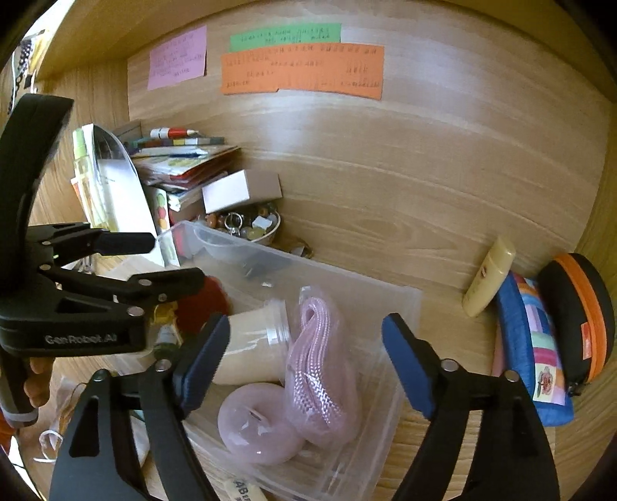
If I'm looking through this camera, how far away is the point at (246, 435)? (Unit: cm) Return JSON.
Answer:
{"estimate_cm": 11.2}
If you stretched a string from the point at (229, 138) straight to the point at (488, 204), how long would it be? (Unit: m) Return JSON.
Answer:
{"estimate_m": 0.339}
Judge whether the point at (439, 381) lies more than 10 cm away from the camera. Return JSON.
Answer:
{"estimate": false}
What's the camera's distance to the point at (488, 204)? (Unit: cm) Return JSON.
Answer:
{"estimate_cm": 20.7}
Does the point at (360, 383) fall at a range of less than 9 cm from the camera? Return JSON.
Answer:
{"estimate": false}
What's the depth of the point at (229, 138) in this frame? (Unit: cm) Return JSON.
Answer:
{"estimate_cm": 29.0}
